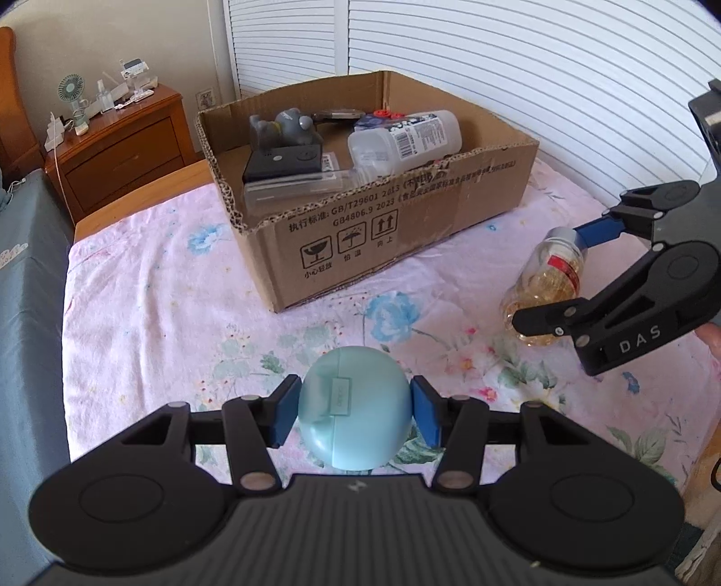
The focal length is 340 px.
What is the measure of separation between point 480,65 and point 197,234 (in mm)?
519

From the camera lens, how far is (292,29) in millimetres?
712

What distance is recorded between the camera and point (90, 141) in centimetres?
63.6

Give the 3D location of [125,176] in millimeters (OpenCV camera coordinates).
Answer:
(-714, -391, 803)

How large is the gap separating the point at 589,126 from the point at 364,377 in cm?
50.9

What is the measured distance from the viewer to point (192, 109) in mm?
1135

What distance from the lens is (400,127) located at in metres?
0.24

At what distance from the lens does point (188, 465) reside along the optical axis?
0.06 metres

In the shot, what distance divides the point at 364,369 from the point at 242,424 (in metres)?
0.07

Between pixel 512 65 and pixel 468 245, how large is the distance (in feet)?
1.30

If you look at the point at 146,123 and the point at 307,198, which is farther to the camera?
the point at 146,123

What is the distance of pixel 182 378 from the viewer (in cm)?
19.3

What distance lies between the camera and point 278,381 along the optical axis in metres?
0.19

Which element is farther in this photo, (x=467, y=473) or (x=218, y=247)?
(x=218, y=247)

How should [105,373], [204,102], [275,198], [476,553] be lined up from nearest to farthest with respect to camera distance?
[476,553]
[105,373]
[275,198]
[204,102]

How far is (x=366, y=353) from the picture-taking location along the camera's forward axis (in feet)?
0.48

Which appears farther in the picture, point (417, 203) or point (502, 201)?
point (502, 201)

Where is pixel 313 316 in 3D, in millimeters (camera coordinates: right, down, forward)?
(-29, 9, 222)

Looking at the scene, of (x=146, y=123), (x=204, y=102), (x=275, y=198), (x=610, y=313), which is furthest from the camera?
(x=204, y=102)

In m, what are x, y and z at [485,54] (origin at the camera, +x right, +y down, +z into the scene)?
(0.214, -0.413, 0.415)

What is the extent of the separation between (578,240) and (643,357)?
115 mm

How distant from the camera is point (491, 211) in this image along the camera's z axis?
0.27 meters

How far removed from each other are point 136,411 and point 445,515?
0.677 feet
